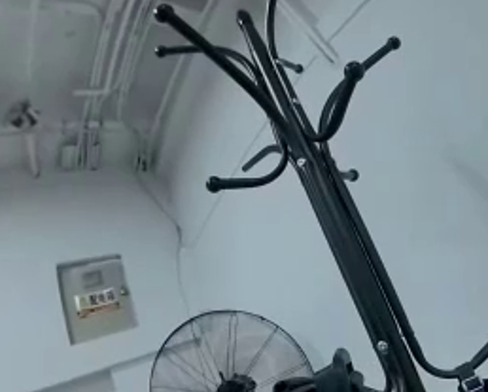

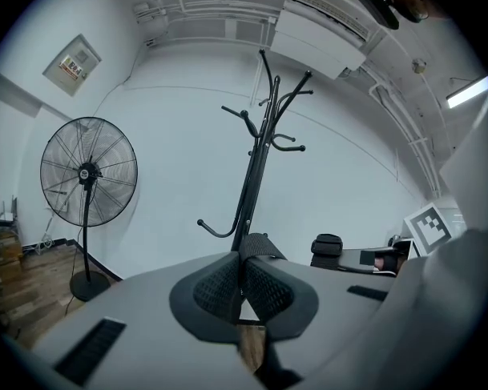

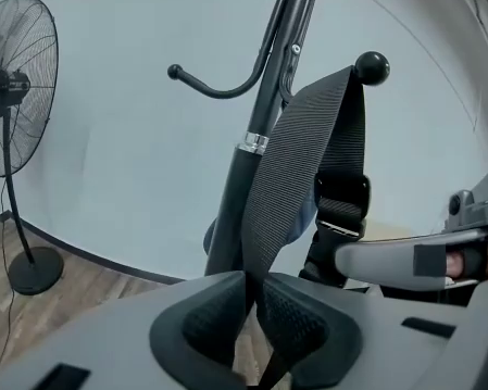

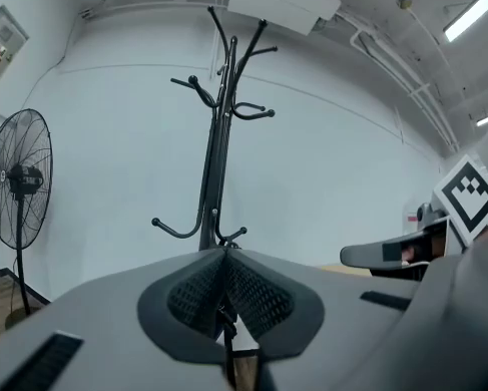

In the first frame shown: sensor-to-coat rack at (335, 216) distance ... 0.4 m
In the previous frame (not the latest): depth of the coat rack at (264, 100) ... 0.2 m
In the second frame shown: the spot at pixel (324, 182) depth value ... 1.1 m
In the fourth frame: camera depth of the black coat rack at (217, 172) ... 0.4 m
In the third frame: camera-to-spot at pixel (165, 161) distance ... 0.8 m
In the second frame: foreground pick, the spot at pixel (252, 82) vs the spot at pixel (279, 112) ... the spot at pixel (279, 112)
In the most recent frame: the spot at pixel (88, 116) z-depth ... 0.7 m
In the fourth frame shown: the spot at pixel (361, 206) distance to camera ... 1.3 m
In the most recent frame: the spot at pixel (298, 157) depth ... 1.2 m
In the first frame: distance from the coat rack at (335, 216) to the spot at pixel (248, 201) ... 1.4 m
